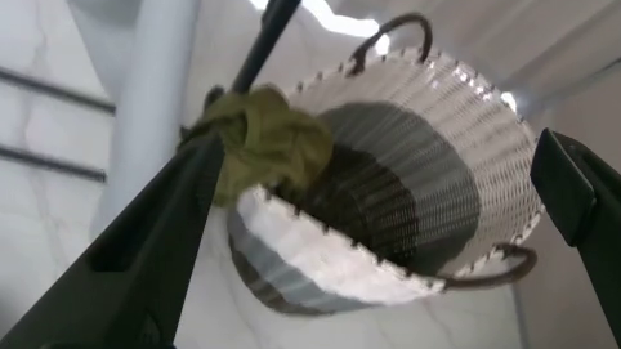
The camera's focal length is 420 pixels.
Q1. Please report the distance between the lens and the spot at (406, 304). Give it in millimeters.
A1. 957 mm

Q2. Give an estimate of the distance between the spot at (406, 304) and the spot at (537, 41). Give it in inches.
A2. 34.1 in

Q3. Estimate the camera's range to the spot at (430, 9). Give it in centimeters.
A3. 112.3 cm

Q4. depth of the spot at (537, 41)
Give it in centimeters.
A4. 117.6 cm

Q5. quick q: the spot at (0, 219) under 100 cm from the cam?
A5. yes

